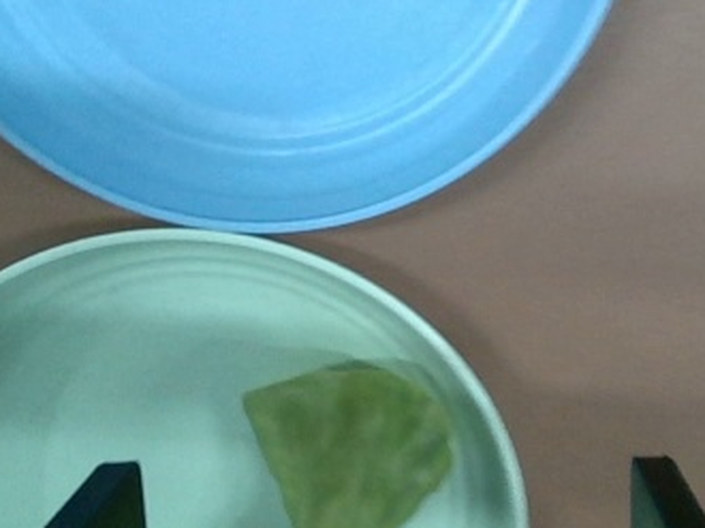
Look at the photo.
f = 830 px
If you stood beside the camera facing the same way as the lens, which side is the pale mint plate at pixel (16, 383) on, right or left?
Left.
Sweeping your eyes across from the right edge, would the pale mint plate at pixel (16, 383) be seen before or after the midpoint?
After.
